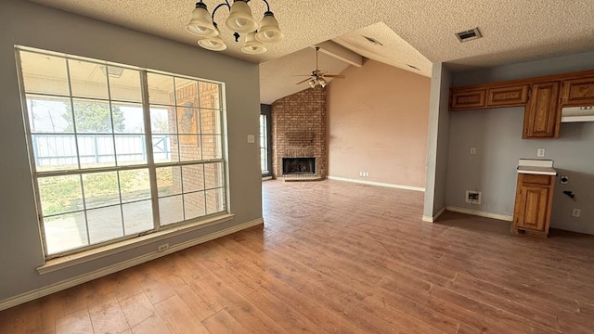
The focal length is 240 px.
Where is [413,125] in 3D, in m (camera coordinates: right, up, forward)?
(2.90, 1.03, 6.06)

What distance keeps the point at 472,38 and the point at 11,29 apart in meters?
4.23

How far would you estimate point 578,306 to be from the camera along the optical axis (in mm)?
1923

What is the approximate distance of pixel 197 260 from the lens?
2693mm

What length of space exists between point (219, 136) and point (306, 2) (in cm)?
200

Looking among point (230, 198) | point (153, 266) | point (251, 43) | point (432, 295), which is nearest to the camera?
point (251, 43)

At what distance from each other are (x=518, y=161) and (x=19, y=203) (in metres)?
5.89

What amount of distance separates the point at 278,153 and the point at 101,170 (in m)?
5.73

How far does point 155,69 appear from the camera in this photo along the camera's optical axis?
2.60m

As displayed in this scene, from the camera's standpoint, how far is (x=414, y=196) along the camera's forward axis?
18.2 ft

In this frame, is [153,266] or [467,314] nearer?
[467,314]

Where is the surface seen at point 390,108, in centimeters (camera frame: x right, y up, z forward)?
(246, 155, 641)

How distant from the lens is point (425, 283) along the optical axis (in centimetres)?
223

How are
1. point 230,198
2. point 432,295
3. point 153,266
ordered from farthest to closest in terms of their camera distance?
point 230,198
point 153,266
point 432,295

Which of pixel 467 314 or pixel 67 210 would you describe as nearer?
pixel 467 314

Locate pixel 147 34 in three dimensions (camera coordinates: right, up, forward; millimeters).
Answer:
(-1539, 1358, 2502)

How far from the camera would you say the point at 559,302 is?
1963 millimetres

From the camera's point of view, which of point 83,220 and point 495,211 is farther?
point 495,211

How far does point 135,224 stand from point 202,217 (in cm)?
76

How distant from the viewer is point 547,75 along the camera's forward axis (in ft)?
10.6

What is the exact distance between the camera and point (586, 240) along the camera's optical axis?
3.11 metres

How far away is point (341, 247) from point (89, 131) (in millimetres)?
2919

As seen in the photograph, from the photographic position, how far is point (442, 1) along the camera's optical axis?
1.96 meters
